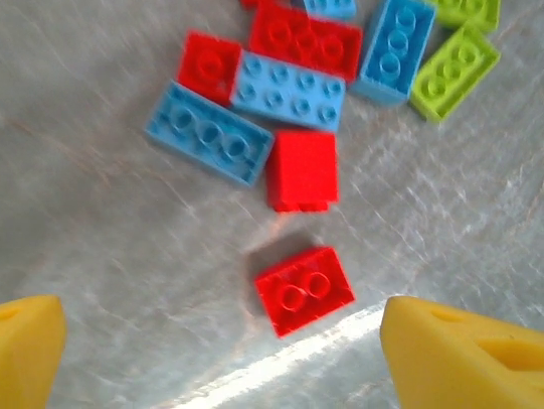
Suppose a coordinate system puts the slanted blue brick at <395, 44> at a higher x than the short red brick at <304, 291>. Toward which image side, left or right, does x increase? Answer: Right
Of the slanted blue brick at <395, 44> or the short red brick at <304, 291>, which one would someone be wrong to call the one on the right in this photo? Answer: The short red brick
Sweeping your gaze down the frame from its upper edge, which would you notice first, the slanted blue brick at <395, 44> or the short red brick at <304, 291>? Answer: The slanted blue brick
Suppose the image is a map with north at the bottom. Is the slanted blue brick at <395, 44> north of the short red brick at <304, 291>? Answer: No
